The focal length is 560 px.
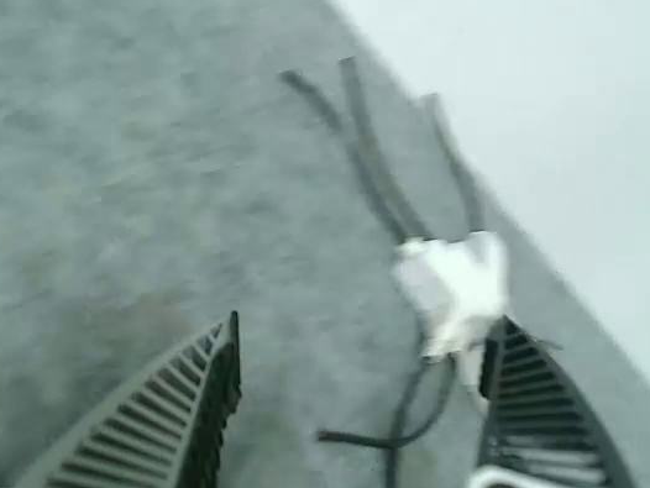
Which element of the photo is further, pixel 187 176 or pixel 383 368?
pixel 383 368

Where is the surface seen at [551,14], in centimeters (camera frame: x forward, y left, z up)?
(40.1, -16.0, 16.3)

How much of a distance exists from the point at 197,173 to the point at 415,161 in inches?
8.76

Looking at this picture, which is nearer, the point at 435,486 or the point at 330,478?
the point at 330,478

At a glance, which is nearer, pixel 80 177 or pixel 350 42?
pixel 80 177

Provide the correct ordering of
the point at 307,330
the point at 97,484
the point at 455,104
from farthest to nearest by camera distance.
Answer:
1. the point at 455,104
2. the point at 307,330
3. the point at 97,484

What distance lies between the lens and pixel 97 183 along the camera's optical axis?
0.20m

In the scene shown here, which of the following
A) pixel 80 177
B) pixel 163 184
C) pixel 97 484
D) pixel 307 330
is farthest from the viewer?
pixel 307 330

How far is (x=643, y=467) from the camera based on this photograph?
536 millimetres

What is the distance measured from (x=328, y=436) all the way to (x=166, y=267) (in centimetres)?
10.2

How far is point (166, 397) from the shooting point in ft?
0.29

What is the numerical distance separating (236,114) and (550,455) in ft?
0.75

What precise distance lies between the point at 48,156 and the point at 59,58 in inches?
1.82

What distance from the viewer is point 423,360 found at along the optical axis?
326mm

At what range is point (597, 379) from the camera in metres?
0.54

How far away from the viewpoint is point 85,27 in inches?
9.05

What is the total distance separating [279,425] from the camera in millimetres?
227

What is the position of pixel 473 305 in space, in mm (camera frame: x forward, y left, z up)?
(337, -88, -37)

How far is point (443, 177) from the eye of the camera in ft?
1.49

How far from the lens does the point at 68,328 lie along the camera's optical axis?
178 mm

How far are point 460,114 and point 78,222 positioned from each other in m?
0.35

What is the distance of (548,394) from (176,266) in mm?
149

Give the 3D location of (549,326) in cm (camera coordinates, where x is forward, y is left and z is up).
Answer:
(49.8, -19.5, -7.2)
